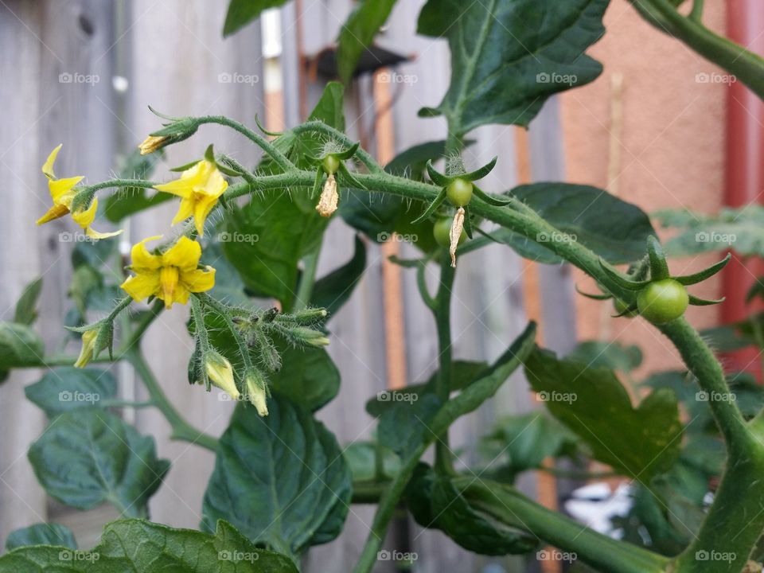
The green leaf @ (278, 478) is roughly four centimetres across.
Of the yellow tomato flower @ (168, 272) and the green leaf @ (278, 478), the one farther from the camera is the green leaf.
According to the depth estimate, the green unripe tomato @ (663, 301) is nineteen centimetres from the camera.
